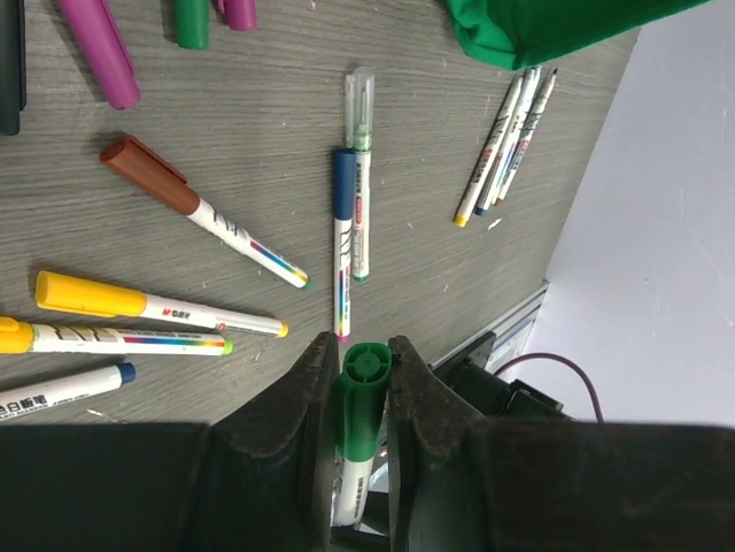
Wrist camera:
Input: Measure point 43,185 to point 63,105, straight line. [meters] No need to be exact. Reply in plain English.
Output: From point 43,185 to point 63,105 it is 0.03 meters.
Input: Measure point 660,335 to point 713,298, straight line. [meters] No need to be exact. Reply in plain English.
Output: From point 660,335 to point 713,298 it is 0.09 meters.
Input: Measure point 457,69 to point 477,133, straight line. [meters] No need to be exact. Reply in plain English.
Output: From point 457,69 to point 477,133 it is 0.07 meters.
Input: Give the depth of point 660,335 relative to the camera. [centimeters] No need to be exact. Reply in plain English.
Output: In this image, the depth of point 660,335 is roughly 73 centimeters.
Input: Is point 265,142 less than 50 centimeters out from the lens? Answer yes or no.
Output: Yes.
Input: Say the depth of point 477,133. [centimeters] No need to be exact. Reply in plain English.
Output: Looking through the camera, point 477,133 is about 39 centimeters away.
